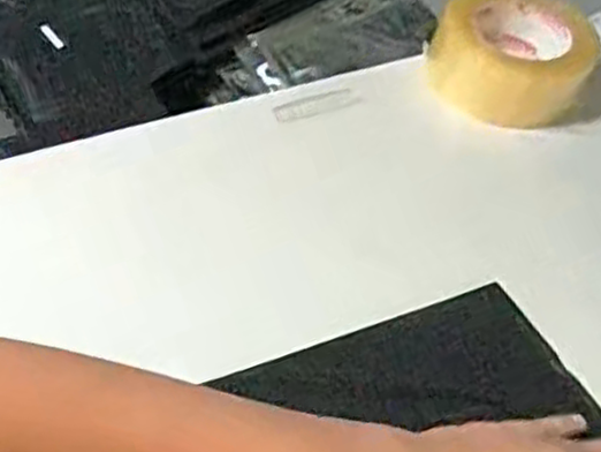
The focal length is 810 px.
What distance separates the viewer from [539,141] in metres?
0.672

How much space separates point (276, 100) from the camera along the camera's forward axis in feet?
2.105

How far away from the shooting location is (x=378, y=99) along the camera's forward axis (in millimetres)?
665

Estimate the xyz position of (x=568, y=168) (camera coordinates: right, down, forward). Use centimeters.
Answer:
(19.2, -3.8, 65.6)

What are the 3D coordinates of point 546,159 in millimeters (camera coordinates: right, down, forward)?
(176, -45, 655)

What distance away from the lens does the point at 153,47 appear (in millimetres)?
1100

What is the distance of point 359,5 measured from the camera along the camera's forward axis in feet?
3.281

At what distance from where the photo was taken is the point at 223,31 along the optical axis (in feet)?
3.521

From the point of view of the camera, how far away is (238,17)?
42.35 inches

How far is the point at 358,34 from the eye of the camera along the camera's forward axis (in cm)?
98.0

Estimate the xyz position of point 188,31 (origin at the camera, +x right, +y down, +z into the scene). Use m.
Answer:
(-0.151, -0.251, 1.091)

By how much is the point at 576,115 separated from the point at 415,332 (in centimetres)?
27.8

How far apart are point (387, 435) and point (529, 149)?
324 mm

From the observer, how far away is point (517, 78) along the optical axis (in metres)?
0.657

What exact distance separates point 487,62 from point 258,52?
0.386 metres
